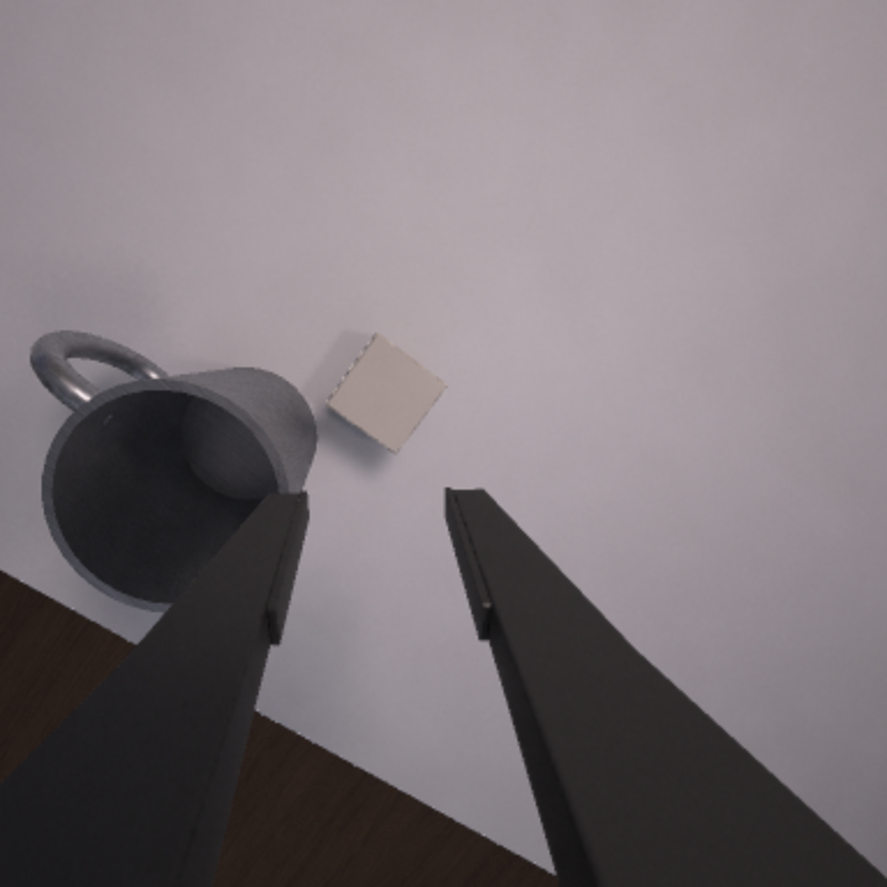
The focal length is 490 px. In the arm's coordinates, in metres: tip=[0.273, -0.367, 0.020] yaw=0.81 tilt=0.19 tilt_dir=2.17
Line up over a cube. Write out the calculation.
Cube: at (386, 393)
Going straight down, the gripper lands at: (364, 425)
Offset right in the picture ≈ 0.010 m
Offset up in the picture ≈ 0.014 m
Picture right, in the arm's axes = (cos(yaw), sin(yaw)) = (cos(0.81), sin(0.81)) = (0.689, 0.724)
Picture up, in the arm's axes = (-sin(yaw), cos(yaw)) = (-0.724, 0.689)
Move = offset right · picture right + offset up · picture up = 0.010 · (0.689, 0.724) + 0.014 · (-0.724, 0.689) = (-0.003, 0.017) m
Target = tip + move = (0.273, -0.367) + (-0.003, 0.017) = (0.270, -0.350) m
Length of the move = √((-0.003)² + 0.017²) = 0.017 m
Already lined up (within 0.02 m)? 0.017 < 0.02, so yes
